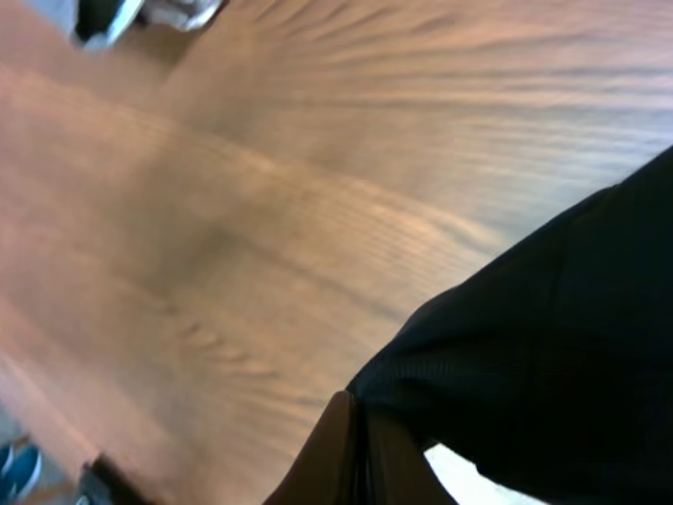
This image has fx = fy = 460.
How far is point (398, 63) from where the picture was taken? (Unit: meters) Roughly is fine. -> Roughly 0.30 m from the viewpoint.
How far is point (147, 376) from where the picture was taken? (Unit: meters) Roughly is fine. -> Roughly 0.46 m from the viewpoint.
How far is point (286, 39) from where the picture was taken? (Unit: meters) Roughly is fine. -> Roughly 0.35 m from the viewpoint.
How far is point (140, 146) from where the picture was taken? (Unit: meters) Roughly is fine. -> Roughly 0.45 m from the viewpoint.
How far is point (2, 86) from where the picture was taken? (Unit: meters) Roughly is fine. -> Roughly 0.59 m from the viewpoint.
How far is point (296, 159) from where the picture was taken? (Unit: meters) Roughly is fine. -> Roughly 0.35 m from the viewpoint.
